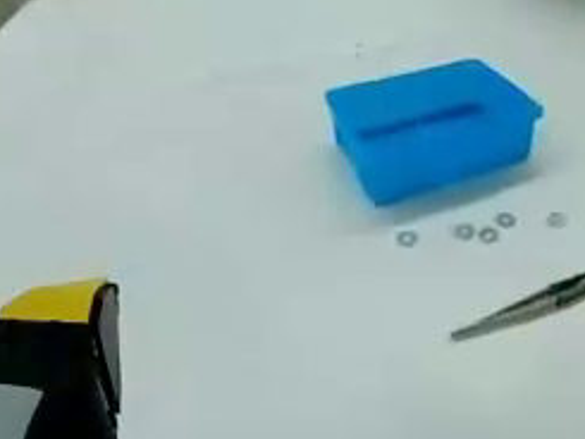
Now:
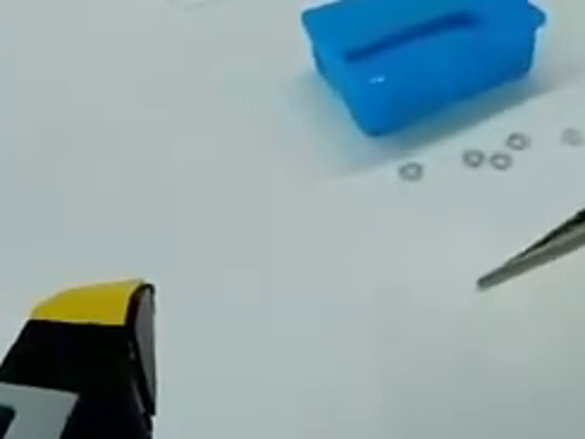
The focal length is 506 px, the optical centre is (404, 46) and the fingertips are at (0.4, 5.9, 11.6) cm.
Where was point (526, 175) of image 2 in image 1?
[510, 249]
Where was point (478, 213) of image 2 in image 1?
[463, 278]
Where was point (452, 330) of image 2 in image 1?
[432, 377]
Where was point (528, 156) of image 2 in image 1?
[514, 233]
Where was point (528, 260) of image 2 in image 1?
[499, 321]
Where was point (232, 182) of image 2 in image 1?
[248, 231]
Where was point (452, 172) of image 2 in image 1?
[444, 242]
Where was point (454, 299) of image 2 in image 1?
[435, 350]
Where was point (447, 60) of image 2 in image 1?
[451, 144]
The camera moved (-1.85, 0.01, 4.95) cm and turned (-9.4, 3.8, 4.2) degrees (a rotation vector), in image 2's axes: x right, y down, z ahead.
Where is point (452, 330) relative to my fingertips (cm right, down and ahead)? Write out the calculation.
Same point in image 1: (432, 377)
Lens distortion: too large to triangulate
Estimated depth: about 23.9 cm
Right of the camera: about 2.5 cm
Down from the camera: about 15.1 cm
Offset = (right, down, depth) - fingertips = (2.5, 15.1, 23.9) - (0.4, 5.9, 11.6) = (2.1, 9.2, 12.3) cm
Between the fingers? no
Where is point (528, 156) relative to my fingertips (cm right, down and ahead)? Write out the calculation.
Same point in image 1: (514, 233)
Lens distortion: too large to triangulate
Estimated depth: about 34.1 cm
Right of the camera: about 8.7 cm
Down from the camera: about 7.6 cm
Offset = (right, down, depth) - fingertips = (8.7, 7.6, 34.1) - (0.4, 5.9, 11.6) = (8.3, 1.7, 22.5) cm
Between the fingers? no
